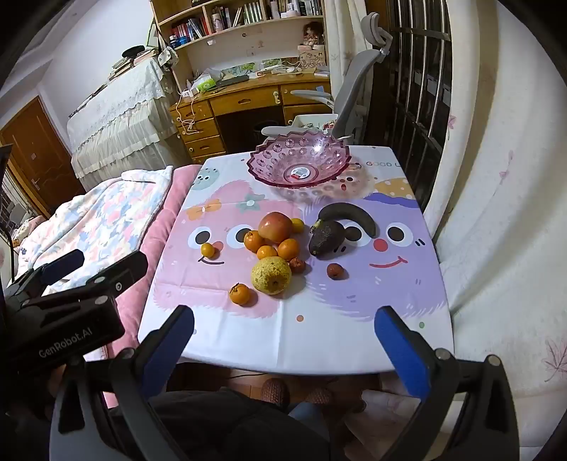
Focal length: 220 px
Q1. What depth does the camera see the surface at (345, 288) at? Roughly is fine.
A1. Somewhere near 0.39 metres.

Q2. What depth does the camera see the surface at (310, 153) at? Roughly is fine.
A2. Somewhere near 0.61 metres.

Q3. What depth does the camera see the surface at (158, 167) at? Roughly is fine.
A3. Somewhere near 1.52 metres.

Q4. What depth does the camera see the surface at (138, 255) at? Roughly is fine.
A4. Somewhere near 0.12 metres.

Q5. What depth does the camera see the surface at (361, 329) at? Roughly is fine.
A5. Somewhere near 0.34 metres.

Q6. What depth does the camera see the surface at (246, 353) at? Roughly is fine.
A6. Somewhere near 0.34 metres.

